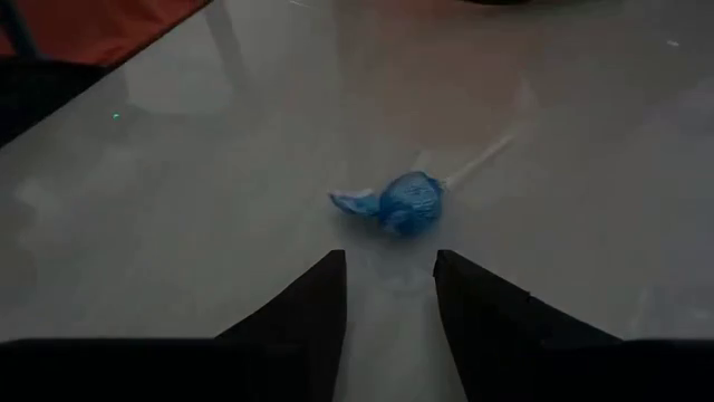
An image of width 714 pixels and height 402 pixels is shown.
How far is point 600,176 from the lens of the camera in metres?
0.141

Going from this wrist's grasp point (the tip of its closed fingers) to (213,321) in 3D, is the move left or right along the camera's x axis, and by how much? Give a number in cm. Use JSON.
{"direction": "left", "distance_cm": 5.6}

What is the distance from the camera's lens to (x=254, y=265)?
125 mm

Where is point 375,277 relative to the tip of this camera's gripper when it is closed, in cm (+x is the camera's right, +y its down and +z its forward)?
(-0.5, 0.6, 1.1)

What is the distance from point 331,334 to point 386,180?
0.078 meters

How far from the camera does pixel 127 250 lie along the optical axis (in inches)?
5.15

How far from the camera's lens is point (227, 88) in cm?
18.9

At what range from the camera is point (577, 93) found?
17.4 centimetres

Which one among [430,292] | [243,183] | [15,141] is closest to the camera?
[430,292]

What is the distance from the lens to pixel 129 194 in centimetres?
14.7

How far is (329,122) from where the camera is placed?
168 mm

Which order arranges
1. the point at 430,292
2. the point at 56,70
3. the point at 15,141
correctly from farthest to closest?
the point at 56,70 > the point at 15,141 > the point at 430,292

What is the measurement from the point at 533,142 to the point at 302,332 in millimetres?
134

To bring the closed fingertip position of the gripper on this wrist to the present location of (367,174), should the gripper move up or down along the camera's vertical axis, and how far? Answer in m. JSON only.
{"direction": "up", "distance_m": 0.030}

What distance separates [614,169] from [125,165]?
204 millimetres

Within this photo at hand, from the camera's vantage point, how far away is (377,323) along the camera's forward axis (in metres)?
0.110

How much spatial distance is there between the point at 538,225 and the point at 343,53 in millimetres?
139

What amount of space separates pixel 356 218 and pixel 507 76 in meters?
0.114

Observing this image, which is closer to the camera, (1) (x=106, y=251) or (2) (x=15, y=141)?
(1) (x=106, y=251)

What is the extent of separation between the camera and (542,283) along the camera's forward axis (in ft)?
0.380

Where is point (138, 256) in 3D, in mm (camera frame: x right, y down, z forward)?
(-79, 19, 129)

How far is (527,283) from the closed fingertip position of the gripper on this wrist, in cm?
4.4

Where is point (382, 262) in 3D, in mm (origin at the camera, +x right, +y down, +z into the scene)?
(8, 20, 123)

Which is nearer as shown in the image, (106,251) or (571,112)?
(106,251)

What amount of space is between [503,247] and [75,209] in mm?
165

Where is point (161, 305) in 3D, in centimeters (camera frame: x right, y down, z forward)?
(-6.4, 3.3, 11.7)

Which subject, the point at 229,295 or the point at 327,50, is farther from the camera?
the point at 327,50
